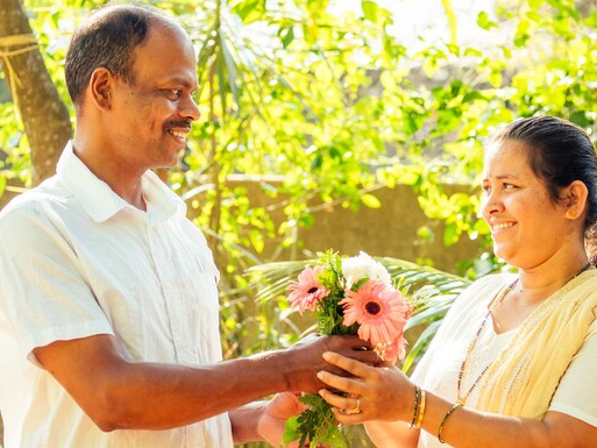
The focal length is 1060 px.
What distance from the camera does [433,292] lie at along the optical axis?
11.8ft

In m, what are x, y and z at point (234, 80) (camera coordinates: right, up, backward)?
(-0.23, 0.51, -3.77)

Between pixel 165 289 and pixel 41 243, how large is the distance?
0.31m

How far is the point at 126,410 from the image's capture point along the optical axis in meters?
2.09

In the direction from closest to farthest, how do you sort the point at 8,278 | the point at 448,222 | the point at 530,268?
the point at 8,278
the point at 530,268
the point at 448,222

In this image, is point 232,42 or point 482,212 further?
point 232,42

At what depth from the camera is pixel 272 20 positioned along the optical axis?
4.49 m

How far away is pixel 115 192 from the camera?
2.40m

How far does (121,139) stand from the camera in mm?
2366

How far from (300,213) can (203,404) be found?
2988mm

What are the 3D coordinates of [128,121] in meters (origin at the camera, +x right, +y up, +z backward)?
(-0.38, 0.23, -2.36)

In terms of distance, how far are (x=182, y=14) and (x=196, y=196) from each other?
3.13ft

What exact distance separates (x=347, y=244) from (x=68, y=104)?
154cm

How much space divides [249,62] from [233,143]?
1.01m

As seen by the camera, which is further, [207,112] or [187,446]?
[207,112]

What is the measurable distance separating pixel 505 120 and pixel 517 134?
215 centimetres

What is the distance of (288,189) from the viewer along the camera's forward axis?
5.14 m

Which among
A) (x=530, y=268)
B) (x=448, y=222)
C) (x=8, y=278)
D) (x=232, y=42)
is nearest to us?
(x=8, y=278)

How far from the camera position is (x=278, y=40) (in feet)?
15.8

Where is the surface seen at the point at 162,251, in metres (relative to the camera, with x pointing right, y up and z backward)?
(-0.31, -0.06, -2.40)

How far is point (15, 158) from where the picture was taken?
5.14 metres

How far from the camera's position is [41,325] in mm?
2099

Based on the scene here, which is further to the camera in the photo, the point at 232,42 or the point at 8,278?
the point at 232,42
